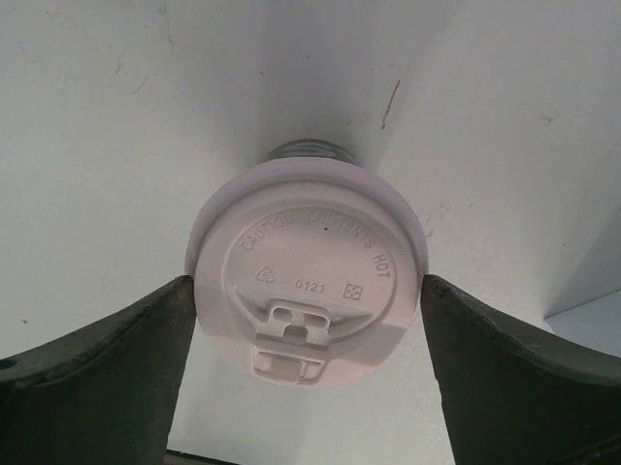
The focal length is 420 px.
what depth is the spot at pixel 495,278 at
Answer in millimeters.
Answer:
261
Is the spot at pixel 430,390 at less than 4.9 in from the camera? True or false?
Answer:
false
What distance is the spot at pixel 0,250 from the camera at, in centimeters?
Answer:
25.9
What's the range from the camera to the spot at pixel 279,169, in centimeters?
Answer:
13.6
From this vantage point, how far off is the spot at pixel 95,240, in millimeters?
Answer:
254
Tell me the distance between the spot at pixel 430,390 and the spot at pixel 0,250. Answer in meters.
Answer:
0.306
